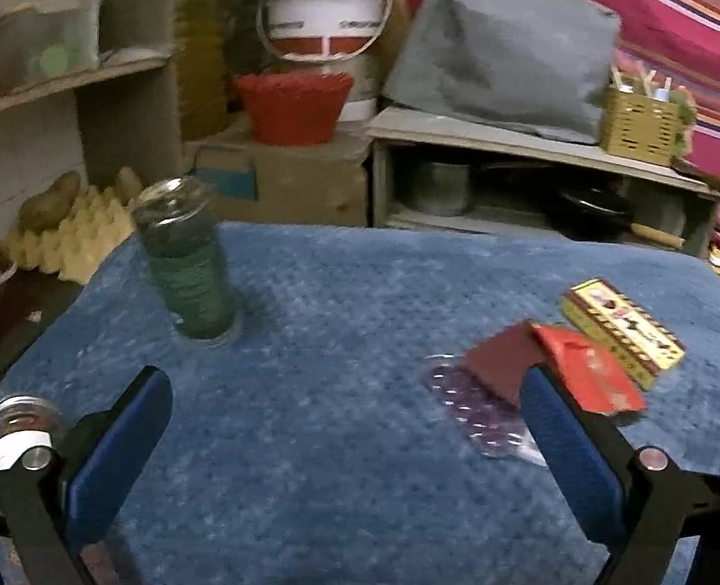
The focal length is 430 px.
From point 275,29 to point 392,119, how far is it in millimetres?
354

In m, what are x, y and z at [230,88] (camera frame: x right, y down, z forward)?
(-0.307, -0.478, 0.898)

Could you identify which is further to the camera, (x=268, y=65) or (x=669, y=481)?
(x=268, y=65)

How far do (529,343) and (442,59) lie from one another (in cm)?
74.1

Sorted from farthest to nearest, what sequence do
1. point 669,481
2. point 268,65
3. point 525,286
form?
point 268,65
point 525,286
point 669,481

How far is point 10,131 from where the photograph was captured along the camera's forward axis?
1.749 ft

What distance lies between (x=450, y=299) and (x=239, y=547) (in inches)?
10.27

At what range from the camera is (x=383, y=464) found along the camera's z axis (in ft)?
0.785

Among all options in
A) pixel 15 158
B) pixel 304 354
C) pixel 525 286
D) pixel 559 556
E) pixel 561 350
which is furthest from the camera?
pixel 15 158

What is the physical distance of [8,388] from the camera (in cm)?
24.8

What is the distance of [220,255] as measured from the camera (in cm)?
28.1

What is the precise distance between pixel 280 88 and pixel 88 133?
423mm

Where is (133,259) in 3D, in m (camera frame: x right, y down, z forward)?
(-0.240, -0.031, 0.411)

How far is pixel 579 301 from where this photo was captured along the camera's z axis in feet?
1.119

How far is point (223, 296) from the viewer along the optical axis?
0.981 ft

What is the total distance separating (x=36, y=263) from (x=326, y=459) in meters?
0.596

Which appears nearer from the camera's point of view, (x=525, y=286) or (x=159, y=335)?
(x=159, y=335)

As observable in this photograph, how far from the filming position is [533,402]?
0.347ft

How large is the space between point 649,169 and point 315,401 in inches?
29.52

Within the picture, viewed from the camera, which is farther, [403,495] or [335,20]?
[335,20]

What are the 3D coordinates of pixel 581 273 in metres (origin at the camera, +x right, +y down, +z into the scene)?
(0.229, -0.016, 0.401)

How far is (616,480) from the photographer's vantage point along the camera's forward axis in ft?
0.217

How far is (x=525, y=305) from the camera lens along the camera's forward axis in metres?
0.363
